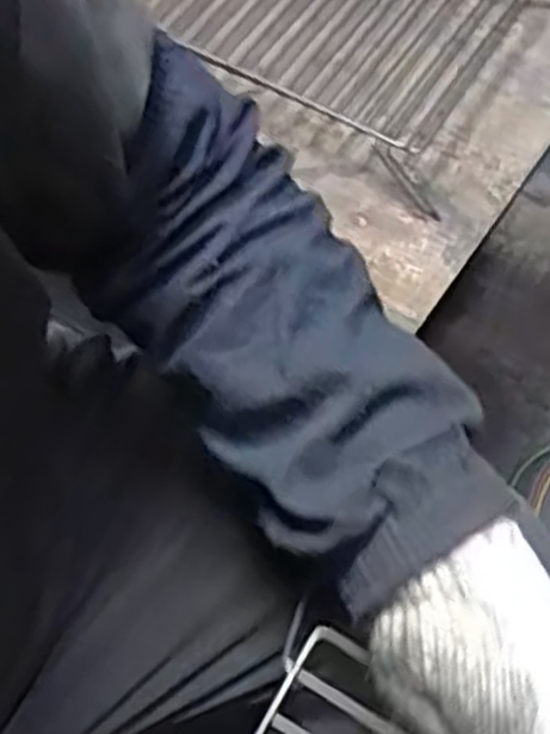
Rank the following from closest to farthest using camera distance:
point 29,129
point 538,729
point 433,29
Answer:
point 29,129, point 538,729, point 433,29

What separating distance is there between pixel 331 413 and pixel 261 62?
0.356 m

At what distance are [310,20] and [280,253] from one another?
13.52 inches

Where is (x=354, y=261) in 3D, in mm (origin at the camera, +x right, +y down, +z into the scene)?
(37, -48, 424)

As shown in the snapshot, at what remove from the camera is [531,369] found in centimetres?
107.3

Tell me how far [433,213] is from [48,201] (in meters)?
0.301

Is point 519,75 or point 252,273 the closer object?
point 252,273

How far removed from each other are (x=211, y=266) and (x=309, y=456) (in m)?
0.090

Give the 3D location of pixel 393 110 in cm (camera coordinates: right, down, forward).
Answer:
(8.1, -17.7, 62.8)

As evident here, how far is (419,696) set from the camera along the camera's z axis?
1.237 feet

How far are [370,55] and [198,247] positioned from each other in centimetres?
32.7

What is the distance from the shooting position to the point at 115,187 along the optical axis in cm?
35.9

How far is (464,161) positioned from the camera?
1.958 feet

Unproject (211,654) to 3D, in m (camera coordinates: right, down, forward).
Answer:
(-0.032, 0.152, 0.514)

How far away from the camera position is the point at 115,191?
1.186ft

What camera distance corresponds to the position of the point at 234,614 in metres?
0.514

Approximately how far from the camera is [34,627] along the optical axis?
48.3 cm

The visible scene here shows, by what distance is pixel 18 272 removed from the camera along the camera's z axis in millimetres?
359

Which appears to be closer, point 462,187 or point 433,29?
point 462,187

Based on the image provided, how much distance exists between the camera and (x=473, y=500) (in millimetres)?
367

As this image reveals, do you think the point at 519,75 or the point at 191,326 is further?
the point at 519,75

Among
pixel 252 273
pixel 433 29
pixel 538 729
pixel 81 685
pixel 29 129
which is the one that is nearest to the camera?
pixel 29 129

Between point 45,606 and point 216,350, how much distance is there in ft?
0.575
